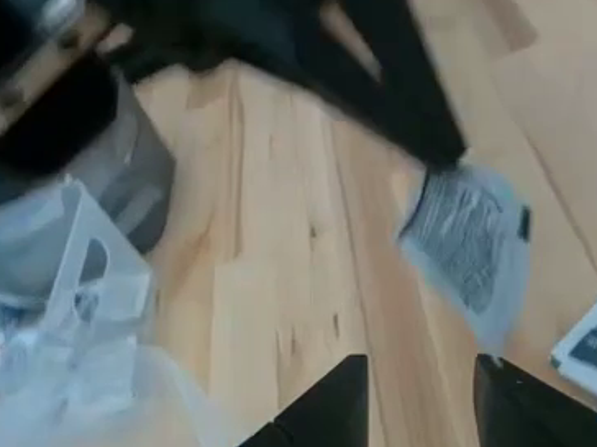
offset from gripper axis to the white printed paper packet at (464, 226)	Right 0.008 meters and up 0.031 meters.
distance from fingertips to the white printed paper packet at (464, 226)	0.033 meters.
